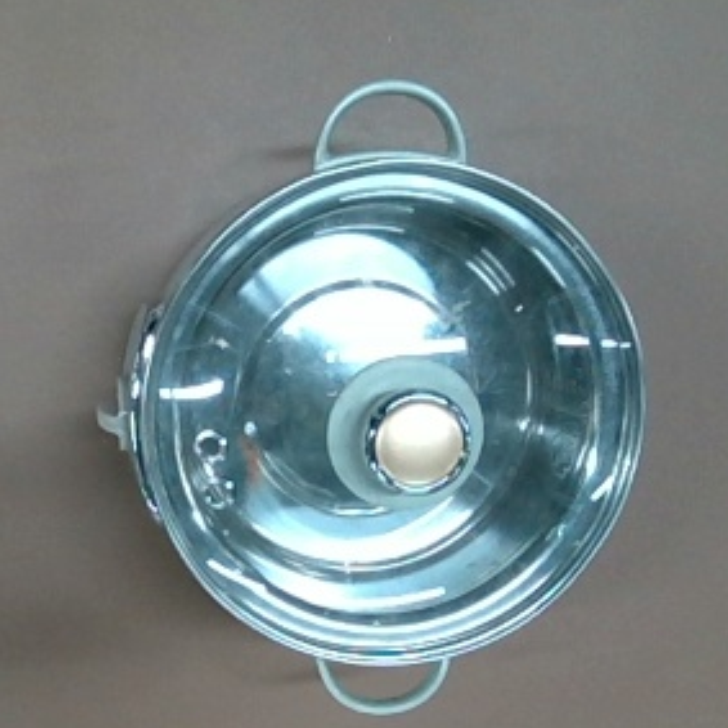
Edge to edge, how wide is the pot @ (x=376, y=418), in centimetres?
24.4 cm
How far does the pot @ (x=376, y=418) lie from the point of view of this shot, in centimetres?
43.0 cm
